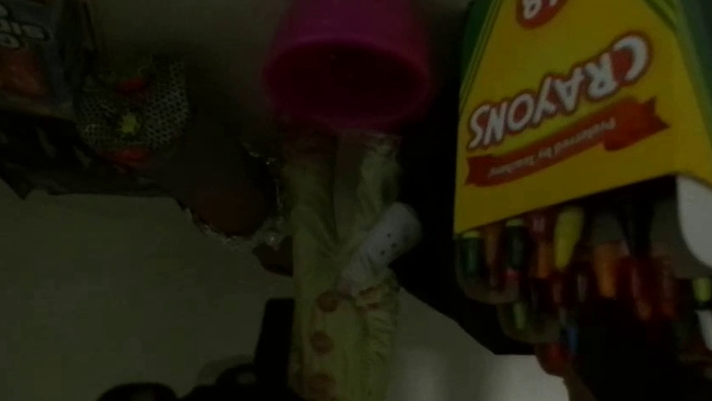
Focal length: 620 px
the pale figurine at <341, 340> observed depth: 27.9 cm
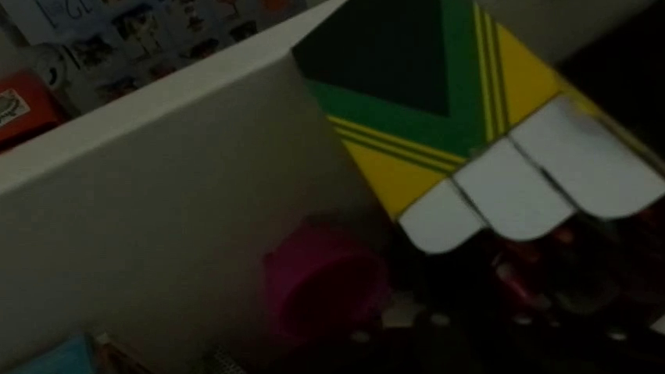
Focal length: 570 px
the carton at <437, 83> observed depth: 17.6 cm
